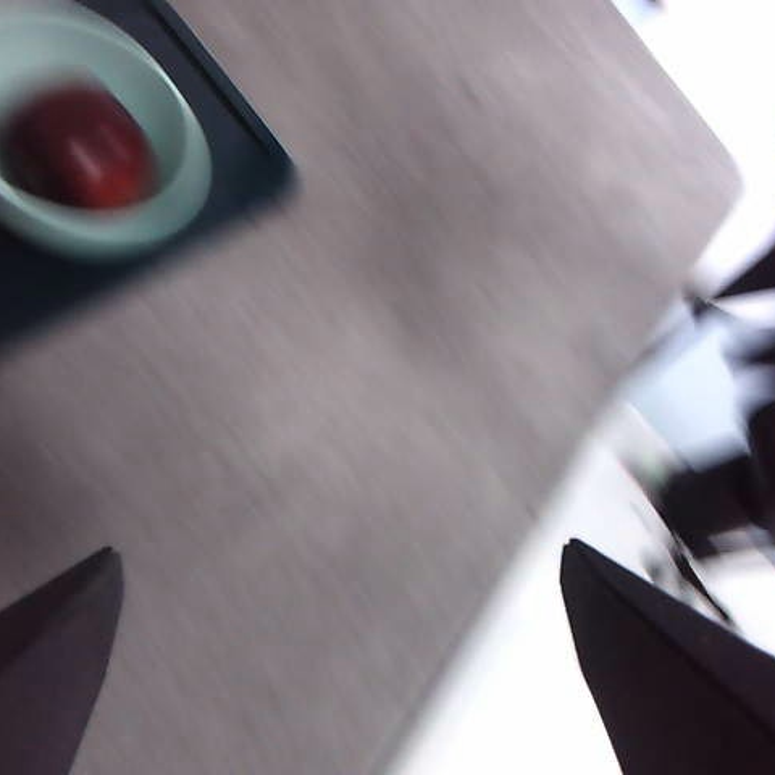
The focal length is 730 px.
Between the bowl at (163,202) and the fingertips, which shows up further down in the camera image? the fingertips
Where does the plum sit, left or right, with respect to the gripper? left
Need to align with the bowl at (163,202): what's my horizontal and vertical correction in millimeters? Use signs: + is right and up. -90, 30
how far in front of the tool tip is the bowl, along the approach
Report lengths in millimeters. 265
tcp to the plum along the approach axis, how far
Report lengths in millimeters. 254
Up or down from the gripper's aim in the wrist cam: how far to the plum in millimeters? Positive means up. 55
